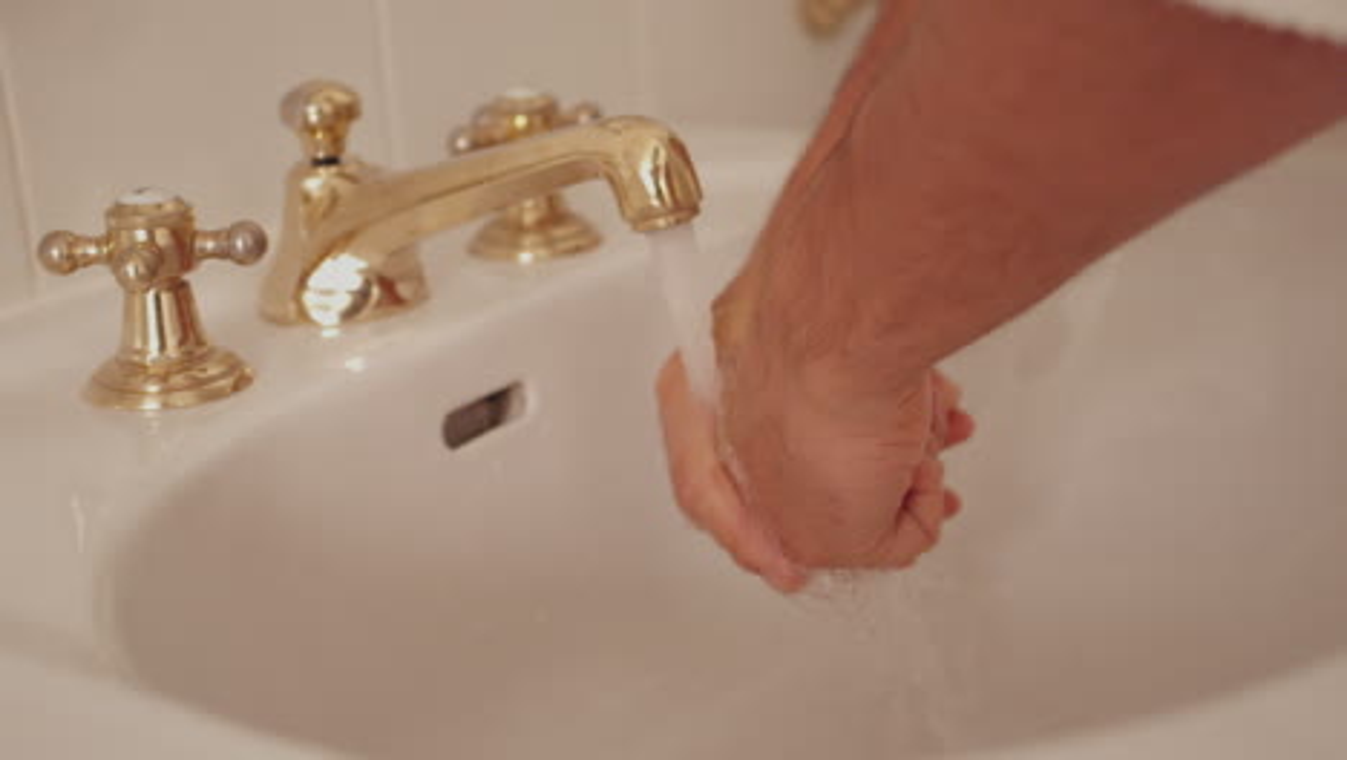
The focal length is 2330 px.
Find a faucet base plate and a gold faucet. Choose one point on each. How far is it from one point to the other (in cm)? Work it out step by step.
Faucet base plate: at (168, 381), depth ≈ 70.0 cm
Gold faucet: at (424, 202), depth ≈ 73.6 cm
Difference across the image ≈ 9.2 cm
Depth difference = 73.6 - 70.0 = 3.6 cm
Total distance = √(difference across the image² + depth difference²) = √(9.2² + 3.6²) = 9.9 cm
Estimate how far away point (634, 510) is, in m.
0.85
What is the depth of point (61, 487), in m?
0.65
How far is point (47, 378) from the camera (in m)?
0.72
